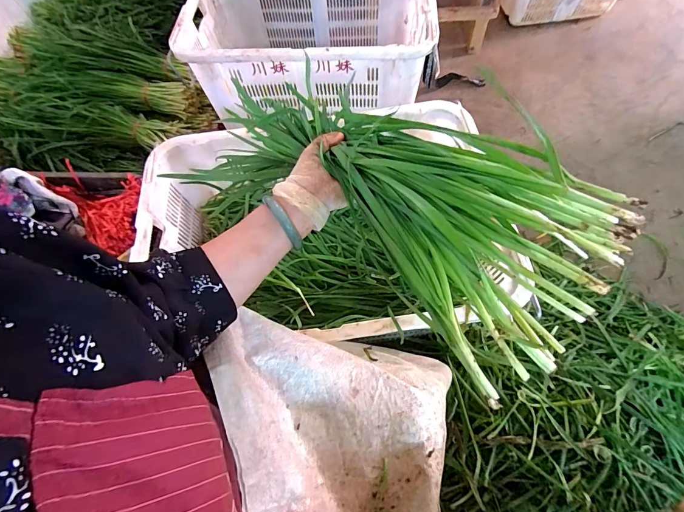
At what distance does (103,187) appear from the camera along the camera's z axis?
0.839m

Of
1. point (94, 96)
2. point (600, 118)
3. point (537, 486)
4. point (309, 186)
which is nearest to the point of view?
point (309, 186)

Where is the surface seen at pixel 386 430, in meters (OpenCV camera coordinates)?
(0.051, 0.200, 0.388)

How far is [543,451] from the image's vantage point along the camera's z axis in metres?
0.580

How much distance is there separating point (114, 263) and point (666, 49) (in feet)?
6.514

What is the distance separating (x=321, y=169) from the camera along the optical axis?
37.7cm

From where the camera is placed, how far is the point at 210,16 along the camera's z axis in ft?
3.554

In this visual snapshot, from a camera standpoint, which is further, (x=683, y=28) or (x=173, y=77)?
(x=683, y=28)

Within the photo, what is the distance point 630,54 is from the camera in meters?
1.308

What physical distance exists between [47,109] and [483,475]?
4.827 ft

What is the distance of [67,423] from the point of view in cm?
17.1

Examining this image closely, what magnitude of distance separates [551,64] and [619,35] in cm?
31.3

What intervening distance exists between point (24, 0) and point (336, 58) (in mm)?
1339

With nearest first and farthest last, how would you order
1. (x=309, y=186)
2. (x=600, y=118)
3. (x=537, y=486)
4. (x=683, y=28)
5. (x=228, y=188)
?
(x=309, y=186), (x=537, y=486), (x=228, y=188), (x=600, y=118), (x=683, y=28)

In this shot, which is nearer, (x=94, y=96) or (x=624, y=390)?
(x=624, y=390)

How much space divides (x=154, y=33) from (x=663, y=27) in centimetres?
204.0

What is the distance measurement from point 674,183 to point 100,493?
4.933ft

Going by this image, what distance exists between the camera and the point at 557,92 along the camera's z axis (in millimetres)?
1279

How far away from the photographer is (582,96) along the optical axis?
1254 millimetres

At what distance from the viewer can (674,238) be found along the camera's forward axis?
98.2 centimetres

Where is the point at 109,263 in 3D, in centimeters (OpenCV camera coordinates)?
(-15.9, 0.5, 23.2)

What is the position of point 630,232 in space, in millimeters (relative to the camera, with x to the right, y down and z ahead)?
(233, -19, 272)

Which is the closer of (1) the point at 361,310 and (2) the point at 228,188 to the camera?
(1) the point at 361,310
